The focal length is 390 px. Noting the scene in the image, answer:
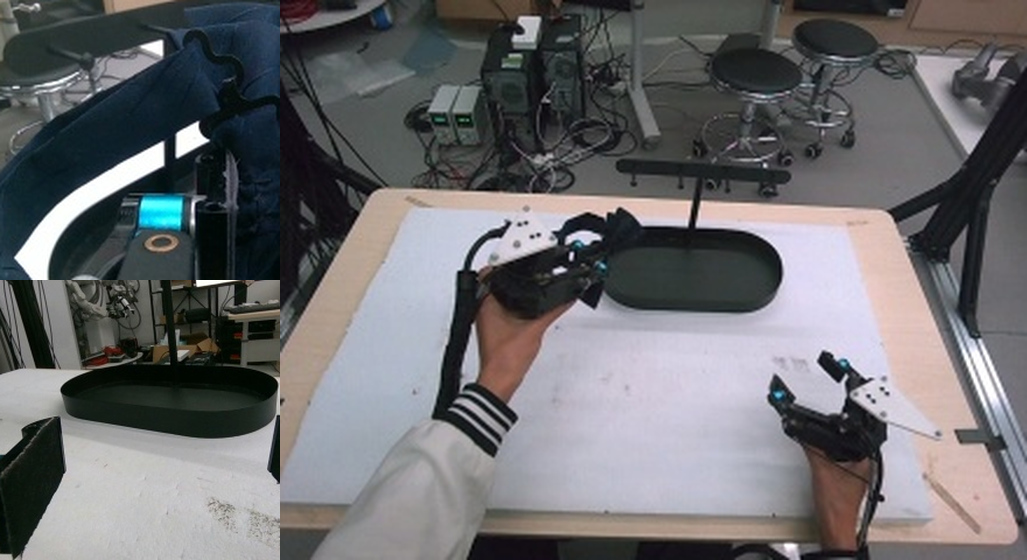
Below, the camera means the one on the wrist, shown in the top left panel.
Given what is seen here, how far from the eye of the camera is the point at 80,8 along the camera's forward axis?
2757 mm

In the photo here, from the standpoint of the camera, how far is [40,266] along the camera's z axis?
346 mm

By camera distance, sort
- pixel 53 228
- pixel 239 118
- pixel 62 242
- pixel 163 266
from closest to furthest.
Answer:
pixel 163 266, pixel 239 118, pixel 62 242, pixel 53 228

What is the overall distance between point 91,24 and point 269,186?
189mm

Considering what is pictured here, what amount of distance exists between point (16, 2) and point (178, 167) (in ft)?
5.451

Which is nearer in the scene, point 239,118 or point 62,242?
point 239,118

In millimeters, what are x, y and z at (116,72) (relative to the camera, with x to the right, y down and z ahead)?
(-125, -391, 2416)

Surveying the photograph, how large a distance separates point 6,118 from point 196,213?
2.051 meters

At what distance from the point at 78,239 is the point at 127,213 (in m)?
0.275

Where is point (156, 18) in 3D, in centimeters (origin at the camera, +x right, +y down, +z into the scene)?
(1.2, -8.2, 27.4)

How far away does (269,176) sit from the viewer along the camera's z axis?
89 millimetres

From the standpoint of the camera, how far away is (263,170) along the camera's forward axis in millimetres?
89

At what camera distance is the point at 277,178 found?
0.293 ft

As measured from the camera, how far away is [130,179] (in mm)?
442

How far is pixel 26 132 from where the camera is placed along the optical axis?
178.1cm

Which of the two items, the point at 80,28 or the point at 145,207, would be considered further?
the point at 80,28

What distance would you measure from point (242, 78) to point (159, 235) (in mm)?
41

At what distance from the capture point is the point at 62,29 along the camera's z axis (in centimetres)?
24.1

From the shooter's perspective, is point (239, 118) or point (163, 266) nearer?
point (163, 266)

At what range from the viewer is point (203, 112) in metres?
0.085

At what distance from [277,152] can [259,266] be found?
0.027 m

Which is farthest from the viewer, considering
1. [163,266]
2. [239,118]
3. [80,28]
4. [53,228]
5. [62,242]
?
[53,228]

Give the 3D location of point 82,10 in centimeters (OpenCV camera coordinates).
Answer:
(-36.0, -85.3, 276.4)
